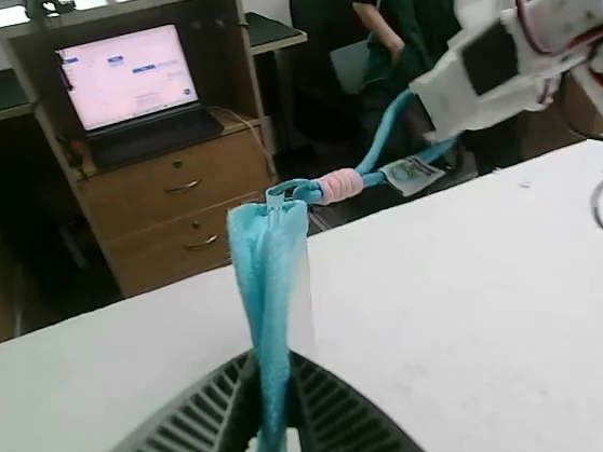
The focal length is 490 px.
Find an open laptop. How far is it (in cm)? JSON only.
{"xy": [125, 76], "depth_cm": 129.6}
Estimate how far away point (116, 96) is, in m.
1.306
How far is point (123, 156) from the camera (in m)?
1.211
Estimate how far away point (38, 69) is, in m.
1.102
